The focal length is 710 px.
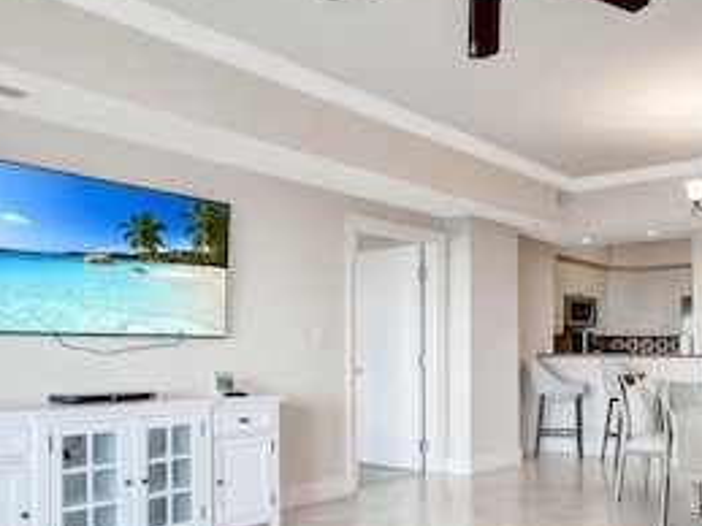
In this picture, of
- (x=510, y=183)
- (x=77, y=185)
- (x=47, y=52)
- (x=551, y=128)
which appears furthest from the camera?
(x=510, y=183)

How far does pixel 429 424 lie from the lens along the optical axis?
6149mm

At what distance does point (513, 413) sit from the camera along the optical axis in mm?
6450

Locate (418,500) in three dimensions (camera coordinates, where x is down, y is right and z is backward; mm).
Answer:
(1719, 501, -4939)

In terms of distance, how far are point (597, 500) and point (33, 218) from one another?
12.3 feet

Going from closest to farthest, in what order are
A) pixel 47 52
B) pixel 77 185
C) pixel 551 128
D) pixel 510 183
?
1. pixel 47 52
2. pixel 77 185
3. pixel 551 128
4. pixel 510 183

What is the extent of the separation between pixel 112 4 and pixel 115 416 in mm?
1872

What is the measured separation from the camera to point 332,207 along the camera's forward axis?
5.39 metres

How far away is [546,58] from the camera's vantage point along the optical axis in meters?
3.79

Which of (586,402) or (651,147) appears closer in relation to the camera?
(651,147)

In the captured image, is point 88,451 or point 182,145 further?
point 182,145

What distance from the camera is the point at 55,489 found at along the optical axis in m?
3.47

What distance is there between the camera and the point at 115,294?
4.24 metres

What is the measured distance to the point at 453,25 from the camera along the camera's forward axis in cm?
356

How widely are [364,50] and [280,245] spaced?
5.25 feet

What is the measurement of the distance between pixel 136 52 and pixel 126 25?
0.12m

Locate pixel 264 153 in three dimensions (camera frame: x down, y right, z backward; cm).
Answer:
(-60, -43, -444)

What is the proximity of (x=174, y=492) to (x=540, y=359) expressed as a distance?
4.12 meters

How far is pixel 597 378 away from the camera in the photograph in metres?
6.47

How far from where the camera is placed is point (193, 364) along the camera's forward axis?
4.55 m

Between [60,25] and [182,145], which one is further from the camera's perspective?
[182,145]

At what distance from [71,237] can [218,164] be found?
1.05 metres

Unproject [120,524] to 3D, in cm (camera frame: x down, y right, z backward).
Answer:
(130, -108, -367)
